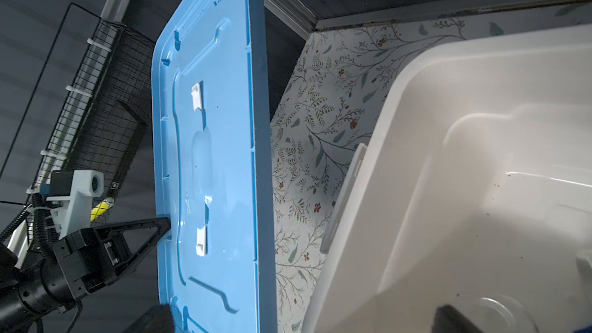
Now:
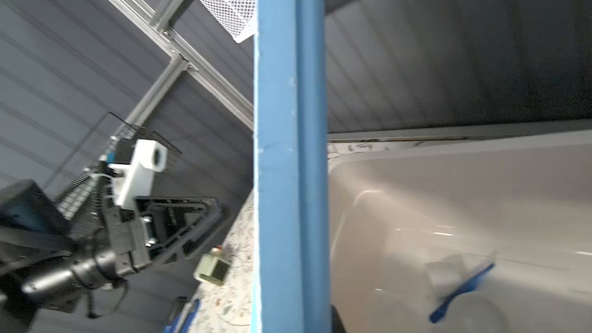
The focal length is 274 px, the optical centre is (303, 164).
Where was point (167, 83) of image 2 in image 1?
out of view
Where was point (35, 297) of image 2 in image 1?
moved
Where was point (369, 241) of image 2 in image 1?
[462, 195]
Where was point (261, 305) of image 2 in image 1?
moved
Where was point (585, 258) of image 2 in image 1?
out of view
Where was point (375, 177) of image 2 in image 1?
[506, 91]
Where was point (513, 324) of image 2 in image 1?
out of view
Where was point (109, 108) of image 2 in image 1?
out of view
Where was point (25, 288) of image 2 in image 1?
moved
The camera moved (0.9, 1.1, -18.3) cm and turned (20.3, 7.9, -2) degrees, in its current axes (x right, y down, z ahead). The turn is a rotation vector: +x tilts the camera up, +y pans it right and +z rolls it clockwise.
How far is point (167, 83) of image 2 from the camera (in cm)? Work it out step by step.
Match in image 1: out of view, so can't triangulate
Estimated depth ≈ 73.6 cm
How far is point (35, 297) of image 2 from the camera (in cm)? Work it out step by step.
Match in image 1: it moved, so can't triangulate
Estimated depth ≈ 27.0 cm
